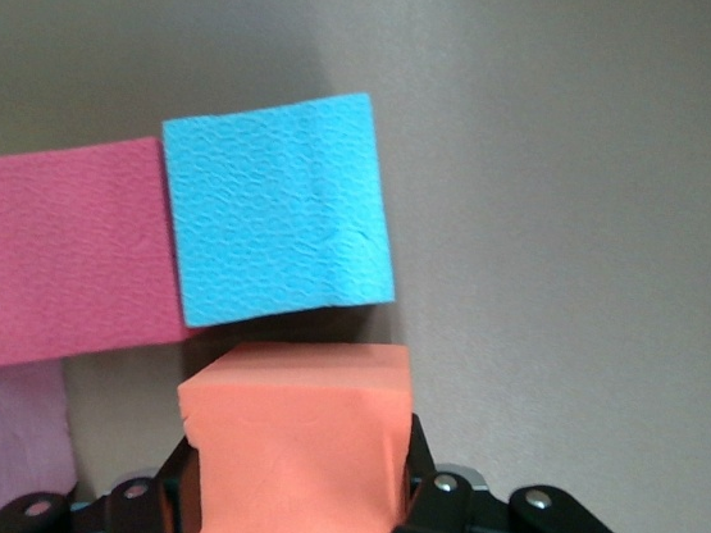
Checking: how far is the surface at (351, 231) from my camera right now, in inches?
It's 5.5 inches away.
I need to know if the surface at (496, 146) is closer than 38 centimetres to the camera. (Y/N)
Y.
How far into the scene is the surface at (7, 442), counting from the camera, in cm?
Looks like 15.0 centimetres.
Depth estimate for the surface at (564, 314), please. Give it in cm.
Around 20.3 centimetres.
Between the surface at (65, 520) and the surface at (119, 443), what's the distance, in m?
My estimate is 0.102 metres.
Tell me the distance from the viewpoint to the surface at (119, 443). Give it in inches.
The camera is 7.8 inches from the surface at (119, 443).
